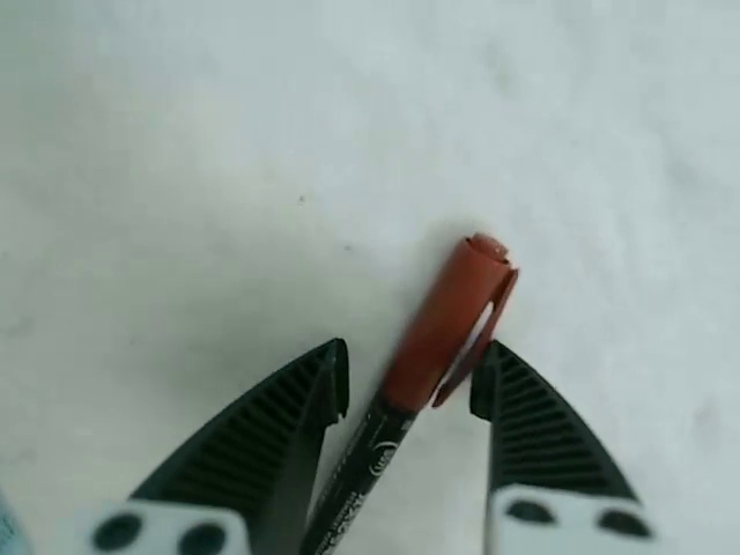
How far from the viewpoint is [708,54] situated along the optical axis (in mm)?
106

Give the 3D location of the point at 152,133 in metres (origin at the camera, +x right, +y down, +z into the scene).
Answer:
(-0.052, -0.033, 0.119)

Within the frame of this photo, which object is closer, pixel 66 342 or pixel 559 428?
pixel 559 428

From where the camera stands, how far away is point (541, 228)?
121 mm

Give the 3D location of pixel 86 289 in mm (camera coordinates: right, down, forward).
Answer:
(-76, 3, 134)

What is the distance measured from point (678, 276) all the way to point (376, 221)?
0.235 ft

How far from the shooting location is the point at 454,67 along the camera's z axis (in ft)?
0.360

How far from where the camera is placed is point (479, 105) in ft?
0.368

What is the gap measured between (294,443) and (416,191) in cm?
6.0

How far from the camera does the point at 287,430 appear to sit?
0.102 meters

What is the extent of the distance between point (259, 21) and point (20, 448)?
0.140 m

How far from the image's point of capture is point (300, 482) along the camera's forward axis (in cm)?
10.4

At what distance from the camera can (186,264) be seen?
13.0 centimetres

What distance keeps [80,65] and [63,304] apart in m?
0.060

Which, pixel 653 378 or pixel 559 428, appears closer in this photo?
pixel 559 428

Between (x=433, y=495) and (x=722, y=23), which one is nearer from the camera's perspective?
(x=722, y=23)

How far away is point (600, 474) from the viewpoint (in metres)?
0.084

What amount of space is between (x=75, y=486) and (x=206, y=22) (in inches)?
5.44

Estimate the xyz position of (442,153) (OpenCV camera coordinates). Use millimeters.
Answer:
(13, -28, 116)

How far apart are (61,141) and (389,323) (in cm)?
8.8

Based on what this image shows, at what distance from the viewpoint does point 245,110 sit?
11.6cm
